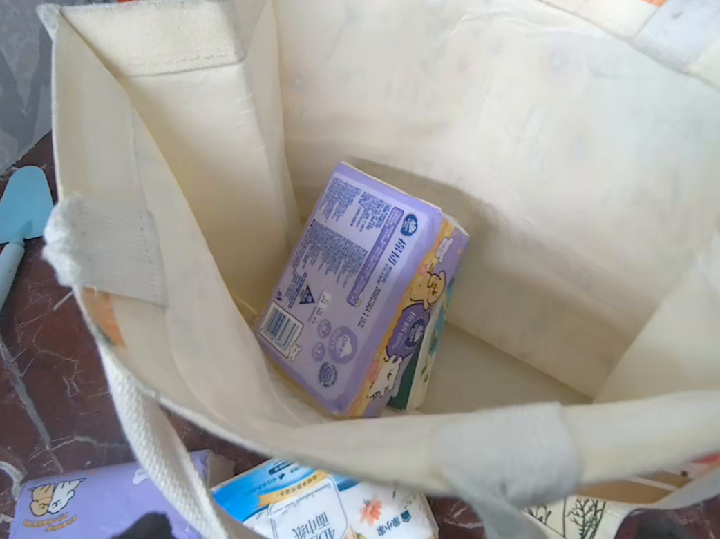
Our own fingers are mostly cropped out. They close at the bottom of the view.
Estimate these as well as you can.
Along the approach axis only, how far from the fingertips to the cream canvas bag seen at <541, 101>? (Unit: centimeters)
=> 24.6 cm
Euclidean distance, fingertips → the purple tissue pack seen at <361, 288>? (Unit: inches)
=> 8.1 in
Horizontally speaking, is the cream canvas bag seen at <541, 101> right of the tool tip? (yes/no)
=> yes
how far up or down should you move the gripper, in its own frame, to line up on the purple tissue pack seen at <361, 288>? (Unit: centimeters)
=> down by 5.6 cm
